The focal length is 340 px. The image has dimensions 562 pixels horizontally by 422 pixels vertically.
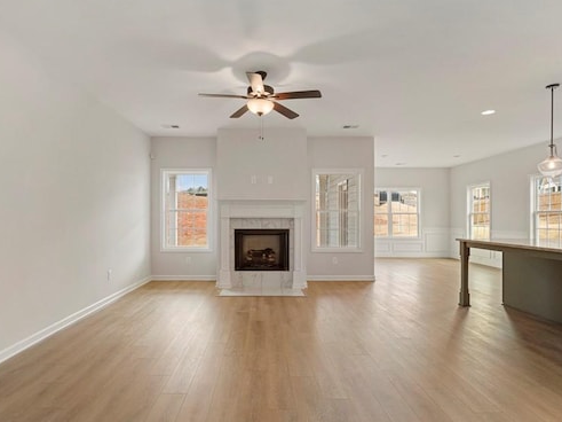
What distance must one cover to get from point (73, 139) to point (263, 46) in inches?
92.8

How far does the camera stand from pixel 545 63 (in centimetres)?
353

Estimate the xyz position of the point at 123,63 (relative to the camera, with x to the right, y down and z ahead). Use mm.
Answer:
(-1550, -1438, 3307)

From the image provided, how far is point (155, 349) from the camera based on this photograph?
9.76ft

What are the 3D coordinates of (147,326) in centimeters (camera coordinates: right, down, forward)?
(-144, 124, 360)

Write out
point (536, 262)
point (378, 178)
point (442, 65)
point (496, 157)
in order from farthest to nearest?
point (378, 178)
point (496, 157)
point (536, 262)
point (442, 65)

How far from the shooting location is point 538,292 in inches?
168

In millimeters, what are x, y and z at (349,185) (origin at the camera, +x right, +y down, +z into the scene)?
(1311, -495, 6761)

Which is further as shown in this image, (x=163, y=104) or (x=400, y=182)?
(x=400, y=182)

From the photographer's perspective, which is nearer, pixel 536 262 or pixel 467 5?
pixel 467 5

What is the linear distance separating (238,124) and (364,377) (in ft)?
14.1

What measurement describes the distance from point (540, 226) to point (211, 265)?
6897 mm

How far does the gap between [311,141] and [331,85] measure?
8.51ft

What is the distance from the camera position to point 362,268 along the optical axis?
6562 millimetres

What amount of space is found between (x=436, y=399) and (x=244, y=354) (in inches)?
57.2

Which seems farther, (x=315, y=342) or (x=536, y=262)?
(x=536, y=262)

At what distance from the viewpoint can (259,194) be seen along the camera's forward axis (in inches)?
233

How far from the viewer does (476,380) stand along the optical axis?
2.51 metres

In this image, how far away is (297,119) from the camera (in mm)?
5451

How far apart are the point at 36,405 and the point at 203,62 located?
3.03m

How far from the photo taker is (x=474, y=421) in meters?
1.99

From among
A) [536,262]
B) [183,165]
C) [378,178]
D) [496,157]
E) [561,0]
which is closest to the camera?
[561,0]

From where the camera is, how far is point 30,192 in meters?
2.98
